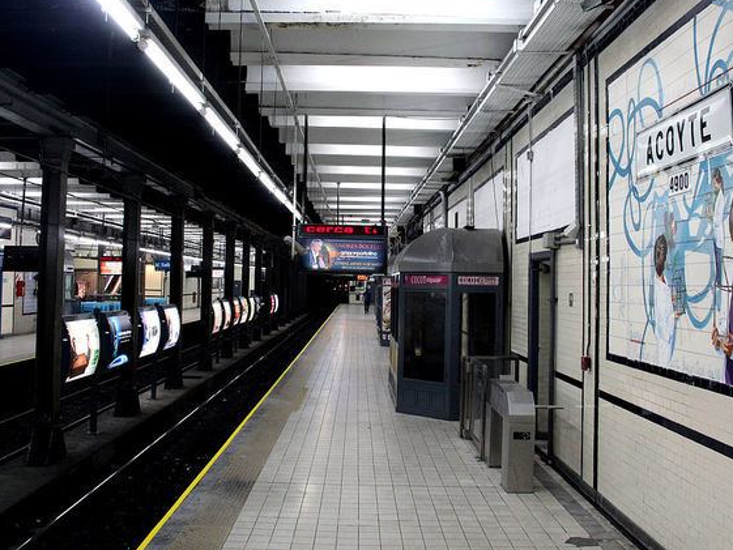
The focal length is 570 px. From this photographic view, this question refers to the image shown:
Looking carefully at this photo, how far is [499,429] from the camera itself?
6185 mm

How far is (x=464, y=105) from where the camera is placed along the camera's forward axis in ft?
29.7

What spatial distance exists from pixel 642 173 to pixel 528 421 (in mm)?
2488

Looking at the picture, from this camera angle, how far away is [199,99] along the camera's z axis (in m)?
5.19

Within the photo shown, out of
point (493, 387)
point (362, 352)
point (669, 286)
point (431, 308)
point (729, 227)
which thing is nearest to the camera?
point (729, 227)

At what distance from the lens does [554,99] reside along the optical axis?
6422 millimetres

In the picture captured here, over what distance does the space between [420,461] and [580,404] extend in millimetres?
1930

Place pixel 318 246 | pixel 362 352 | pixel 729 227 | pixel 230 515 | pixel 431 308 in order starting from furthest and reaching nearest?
pixel 362 352 > pixel 318 246 > pixel 431 308 > pixel 230 515 > pixel 729 227

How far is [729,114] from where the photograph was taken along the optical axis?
3282 millimetres

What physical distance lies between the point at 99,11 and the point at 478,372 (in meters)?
5.31

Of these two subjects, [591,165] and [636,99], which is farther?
[591,165]

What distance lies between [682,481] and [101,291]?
91.4 feet

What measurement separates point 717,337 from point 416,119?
24.3 ft

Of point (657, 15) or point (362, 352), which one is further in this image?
point (362, 352)

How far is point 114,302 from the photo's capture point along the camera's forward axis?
75.9ft

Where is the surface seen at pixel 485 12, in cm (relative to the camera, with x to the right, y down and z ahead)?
(119, -263, 571)

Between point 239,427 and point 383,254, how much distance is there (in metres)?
4.26

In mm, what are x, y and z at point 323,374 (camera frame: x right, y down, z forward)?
(-959, 2204, 12647)

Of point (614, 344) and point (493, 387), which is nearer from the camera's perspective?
point (614, 344)

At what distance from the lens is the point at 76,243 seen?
69.4 ft

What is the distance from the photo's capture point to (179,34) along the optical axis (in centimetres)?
598

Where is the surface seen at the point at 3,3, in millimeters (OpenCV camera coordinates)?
(-2627, -1965, 4087)

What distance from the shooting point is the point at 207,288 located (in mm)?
11842
